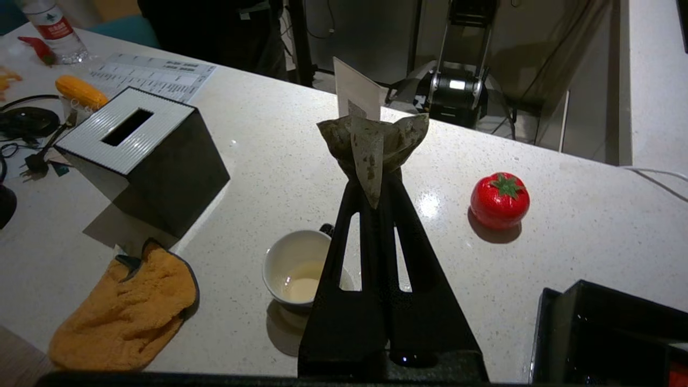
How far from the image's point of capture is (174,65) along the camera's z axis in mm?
807

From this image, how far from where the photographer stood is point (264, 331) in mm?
445

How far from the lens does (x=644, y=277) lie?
44.5 centimetres

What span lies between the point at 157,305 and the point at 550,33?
6.173 ft

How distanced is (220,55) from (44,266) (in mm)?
708

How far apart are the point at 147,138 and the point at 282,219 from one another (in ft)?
0.714

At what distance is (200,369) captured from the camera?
418 millimetres

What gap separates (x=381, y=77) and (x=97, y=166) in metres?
1.725

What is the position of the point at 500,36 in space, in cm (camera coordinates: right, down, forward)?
(74.9, -77.2, 164.3)

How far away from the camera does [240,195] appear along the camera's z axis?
574 millimetres

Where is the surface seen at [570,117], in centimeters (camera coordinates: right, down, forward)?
(76.7, -26.8, 115.6)

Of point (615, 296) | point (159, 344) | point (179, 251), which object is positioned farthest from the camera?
point (179, 251)

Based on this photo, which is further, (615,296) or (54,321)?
(54,321)

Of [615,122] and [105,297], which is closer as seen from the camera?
[105,297]

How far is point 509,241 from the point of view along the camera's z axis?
489mm

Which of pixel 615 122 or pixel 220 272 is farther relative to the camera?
pixel 615 122

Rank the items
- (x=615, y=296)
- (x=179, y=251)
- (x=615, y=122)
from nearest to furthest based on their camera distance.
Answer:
(x=615, y=296) → (x=179, y=251) → (x=615, y=122)

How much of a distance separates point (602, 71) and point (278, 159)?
3.231 feet

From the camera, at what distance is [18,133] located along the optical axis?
0.676 meters

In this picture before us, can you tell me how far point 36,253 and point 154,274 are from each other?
214 mm

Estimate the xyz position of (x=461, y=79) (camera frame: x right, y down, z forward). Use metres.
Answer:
(0.449, -0.452, 1.317)

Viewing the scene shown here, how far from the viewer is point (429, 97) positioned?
1361 millimetres

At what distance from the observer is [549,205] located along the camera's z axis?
518 millimetres
